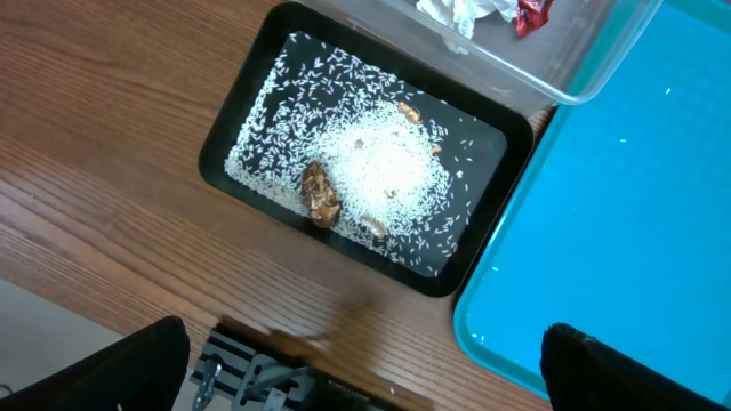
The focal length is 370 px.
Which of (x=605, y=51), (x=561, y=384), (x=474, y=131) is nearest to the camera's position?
(x=561, y=384)

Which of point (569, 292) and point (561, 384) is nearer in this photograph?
point (561, 384)

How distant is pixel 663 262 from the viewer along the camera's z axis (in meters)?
0.369

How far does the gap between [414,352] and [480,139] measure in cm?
22.6

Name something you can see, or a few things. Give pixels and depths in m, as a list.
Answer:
- black tray [229, 148]: 0.379 m

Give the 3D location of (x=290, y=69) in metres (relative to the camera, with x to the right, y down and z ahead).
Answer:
(-0.077, -0.139, 0.374)

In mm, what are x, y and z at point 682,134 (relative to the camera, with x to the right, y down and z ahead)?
(312, -72, 363)

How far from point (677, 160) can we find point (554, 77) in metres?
0.148

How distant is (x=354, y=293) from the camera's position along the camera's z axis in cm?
38.1

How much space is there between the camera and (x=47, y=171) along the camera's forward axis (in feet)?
1.273

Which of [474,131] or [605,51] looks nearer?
[605,51]

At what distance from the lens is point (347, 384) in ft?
1.263

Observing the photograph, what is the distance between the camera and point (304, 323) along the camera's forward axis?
0.384m

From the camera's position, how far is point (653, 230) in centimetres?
36.7

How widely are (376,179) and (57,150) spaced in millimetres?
337

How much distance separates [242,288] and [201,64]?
0.770 feet

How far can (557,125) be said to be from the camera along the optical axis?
1.192 feet

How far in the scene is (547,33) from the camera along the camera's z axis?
1.189 feet
